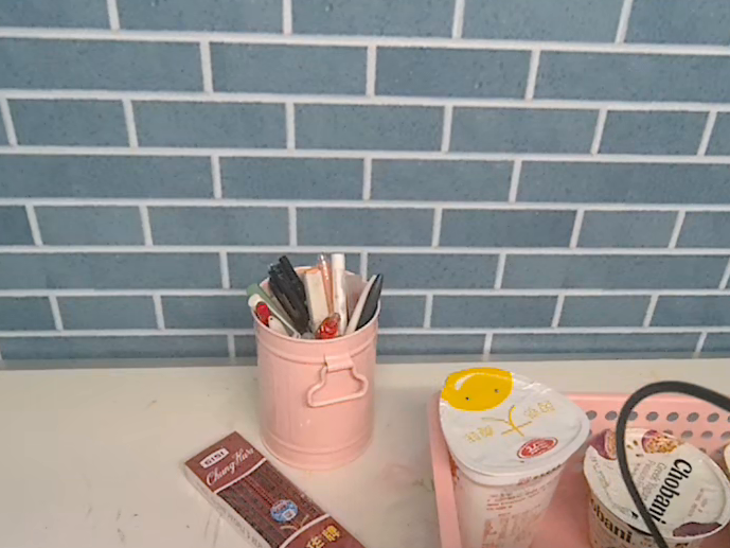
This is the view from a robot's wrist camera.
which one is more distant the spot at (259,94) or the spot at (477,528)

The spot at (259,94).

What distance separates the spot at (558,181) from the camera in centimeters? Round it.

~61 centimetres.

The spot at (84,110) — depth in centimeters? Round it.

~57 centimetres.

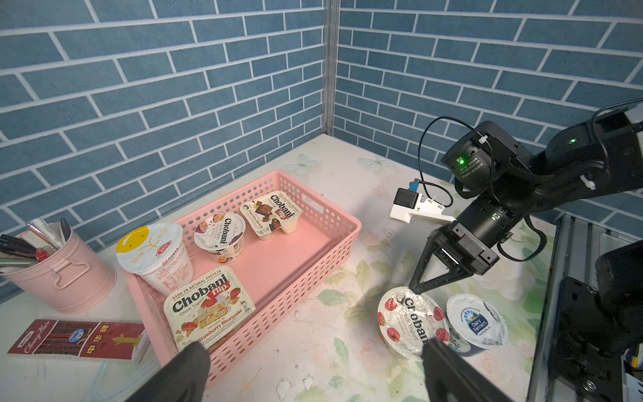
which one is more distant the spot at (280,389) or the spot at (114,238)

The spot at (114,238).

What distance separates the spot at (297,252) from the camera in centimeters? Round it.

~46 centimetres.

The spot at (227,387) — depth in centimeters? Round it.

~31 centimetres.

